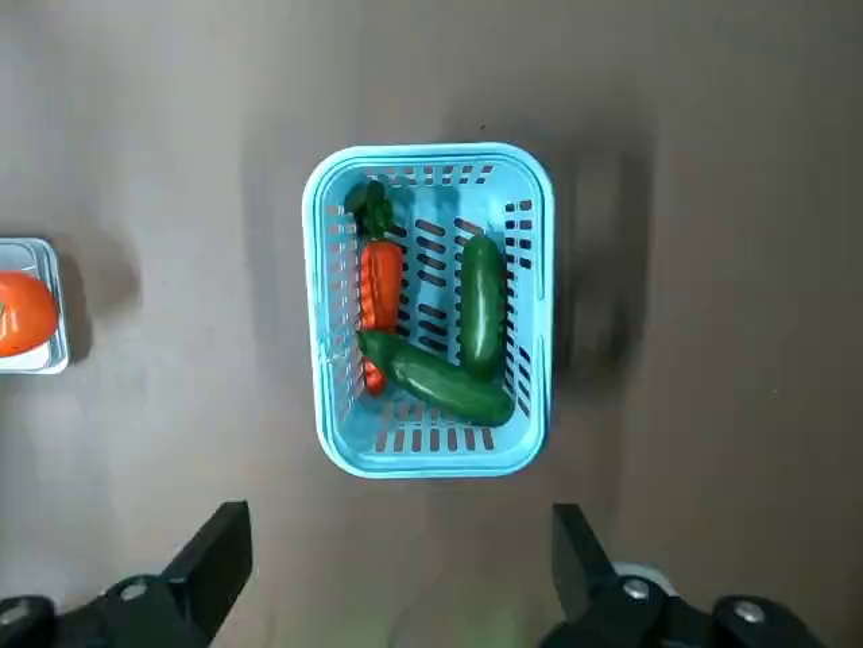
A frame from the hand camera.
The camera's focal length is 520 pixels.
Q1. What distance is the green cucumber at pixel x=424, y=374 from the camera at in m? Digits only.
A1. 0.510

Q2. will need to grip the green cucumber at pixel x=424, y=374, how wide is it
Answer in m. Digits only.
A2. 0.044

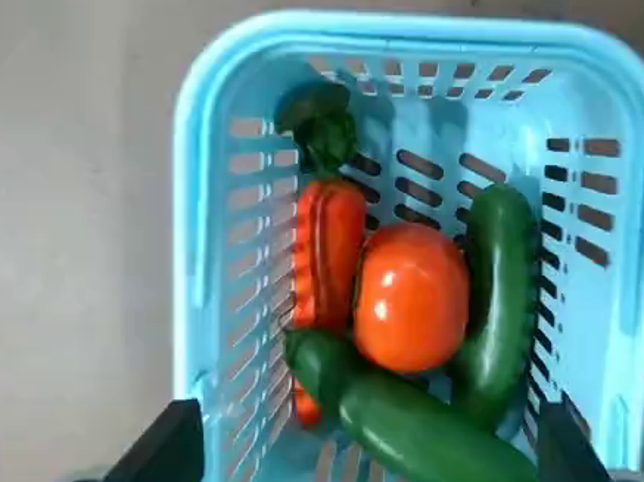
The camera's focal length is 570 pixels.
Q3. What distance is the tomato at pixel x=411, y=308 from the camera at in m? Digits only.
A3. 0.314

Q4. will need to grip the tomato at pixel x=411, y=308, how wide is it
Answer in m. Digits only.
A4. 0.063

